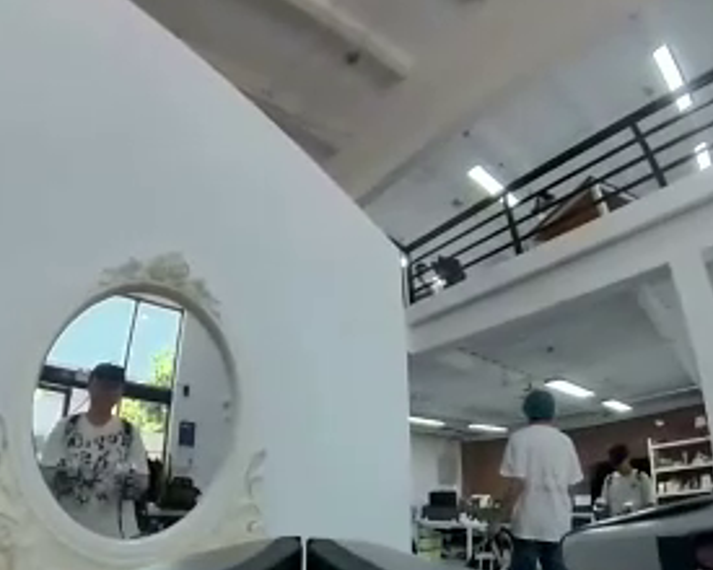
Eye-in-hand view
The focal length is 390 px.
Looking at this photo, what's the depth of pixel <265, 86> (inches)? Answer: ~179.4 in.
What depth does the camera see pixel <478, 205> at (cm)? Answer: ~359.0 cm.
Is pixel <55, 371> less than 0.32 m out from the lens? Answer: No.
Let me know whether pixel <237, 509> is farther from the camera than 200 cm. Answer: No.
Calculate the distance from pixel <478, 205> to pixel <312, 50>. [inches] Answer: ~101.3 in.
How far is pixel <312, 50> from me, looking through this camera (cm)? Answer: ~423.8 cm.
